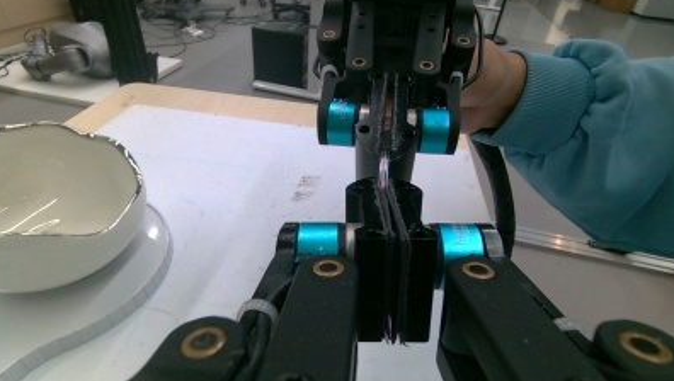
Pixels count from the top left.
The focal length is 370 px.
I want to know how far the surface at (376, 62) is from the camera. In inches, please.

5.9 inches

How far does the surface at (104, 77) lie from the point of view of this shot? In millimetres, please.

1918 millimetres

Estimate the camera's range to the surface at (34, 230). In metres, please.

0.293 metres

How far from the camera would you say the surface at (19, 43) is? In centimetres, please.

231.8 centimetres

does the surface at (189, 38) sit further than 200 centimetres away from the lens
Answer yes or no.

yes

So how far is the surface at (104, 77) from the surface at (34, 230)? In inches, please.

78.3 inches

